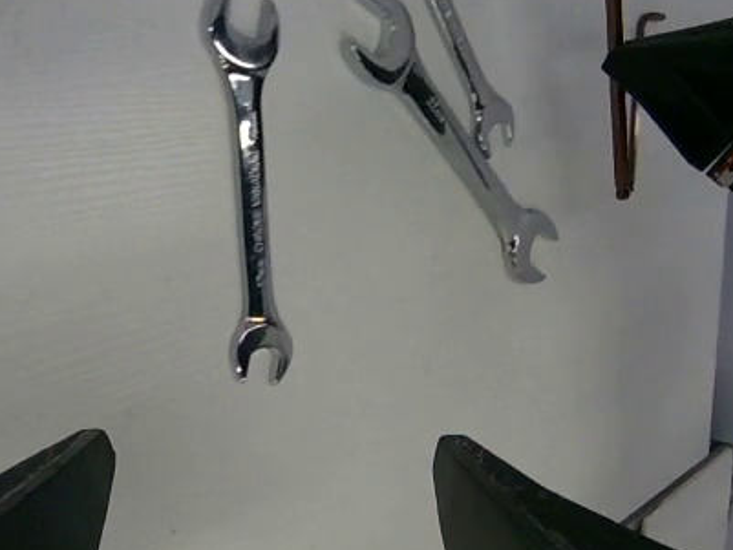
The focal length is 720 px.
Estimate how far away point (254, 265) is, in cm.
34.1
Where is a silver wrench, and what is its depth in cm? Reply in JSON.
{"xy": [390, 66], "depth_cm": 36.2}
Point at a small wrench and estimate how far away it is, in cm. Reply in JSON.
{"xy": [244, 57], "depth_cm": 31.5}
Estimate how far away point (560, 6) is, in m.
0.44
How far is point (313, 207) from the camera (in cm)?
35.8
